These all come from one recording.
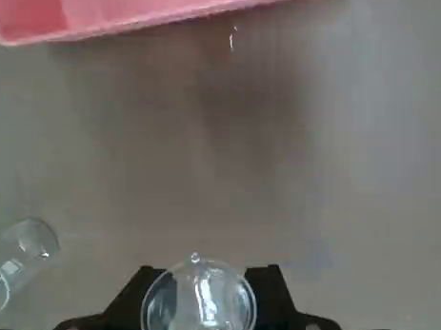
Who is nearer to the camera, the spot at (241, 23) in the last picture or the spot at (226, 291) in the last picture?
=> Should be the spot at (226, 291) in the last picture.
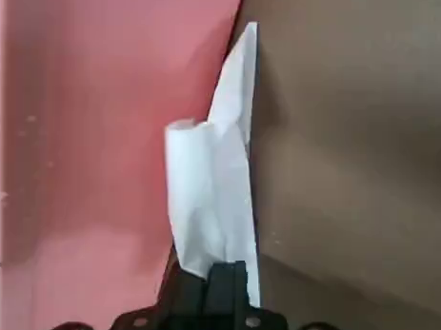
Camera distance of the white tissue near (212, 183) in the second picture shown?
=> I'd say 15.5 cm.
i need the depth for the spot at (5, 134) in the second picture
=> Roughly 11.6 cm.
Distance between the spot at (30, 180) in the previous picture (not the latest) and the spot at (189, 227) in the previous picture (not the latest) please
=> It comes to 22.0 cm.
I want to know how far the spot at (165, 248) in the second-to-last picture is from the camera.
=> Depth: 47.2 cm.
